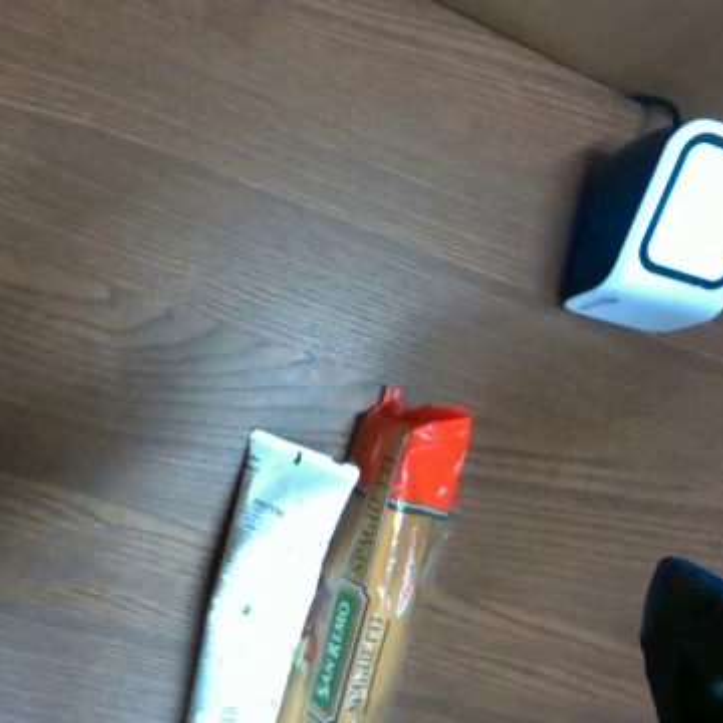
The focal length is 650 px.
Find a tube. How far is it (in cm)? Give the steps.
Pixel: (298, 485)
Edges: (219, 574), (313, 597)
Apparent span = sqrt((313 - 219)^2 + (597 - 574)^2) = 97 px
Real span: about 5.7 cm
Depth = focal length * real span / apparent span = 650 * 5.7 / 97 = 38.2 cm
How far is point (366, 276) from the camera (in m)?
0.427
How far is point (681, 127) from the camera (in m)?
0.377
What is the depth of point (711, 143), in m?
0.380
